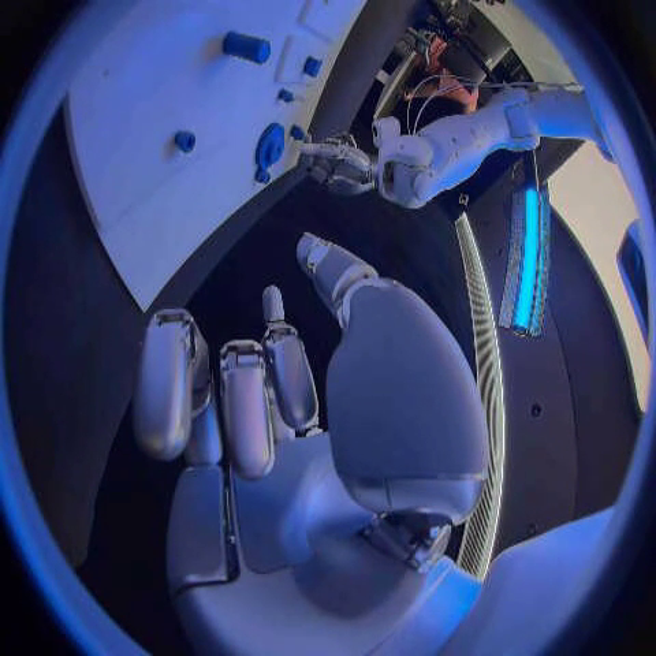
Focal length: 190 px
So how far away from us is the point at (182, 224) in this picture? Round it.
Around 0.16 metres

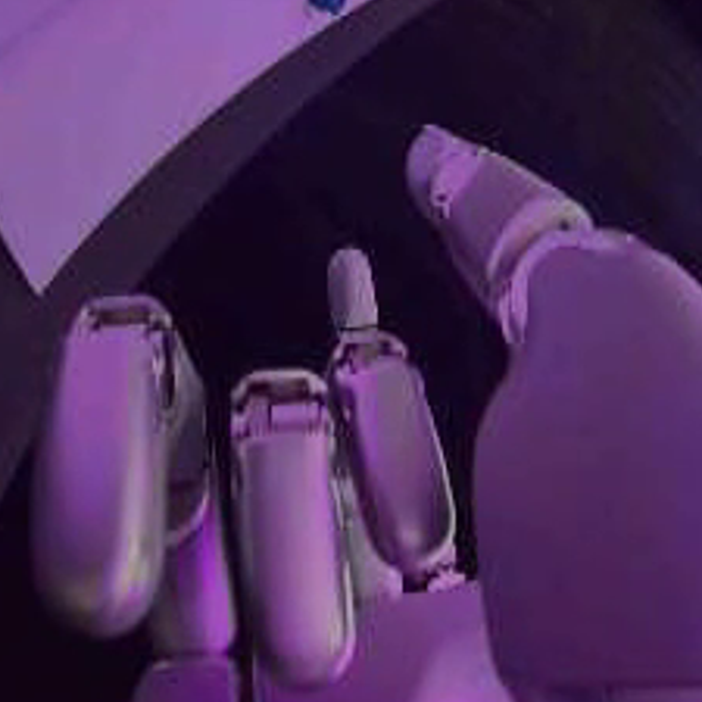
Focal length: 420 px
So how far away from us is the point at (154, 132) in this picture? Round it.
Around 0.22 metres

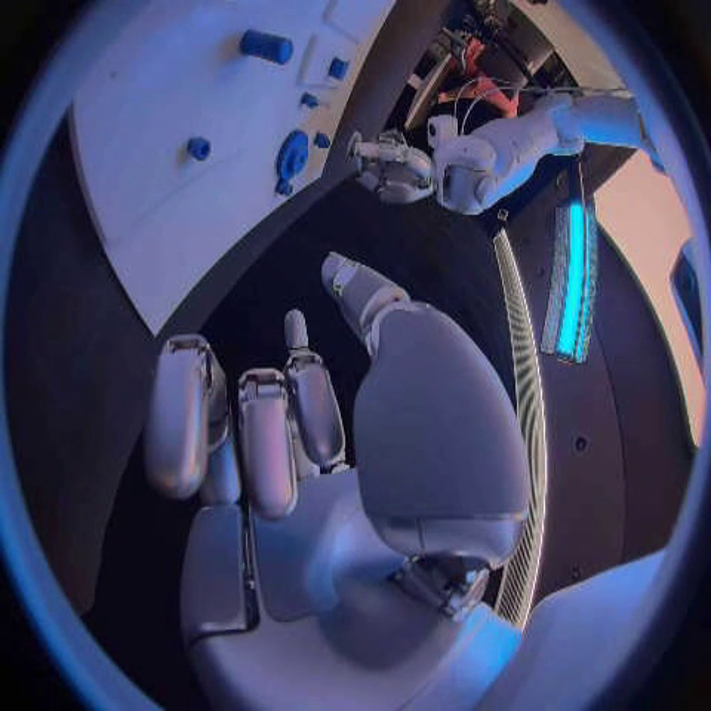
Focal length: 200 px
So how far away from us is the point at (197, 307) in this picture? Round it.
Around 0.23 metres

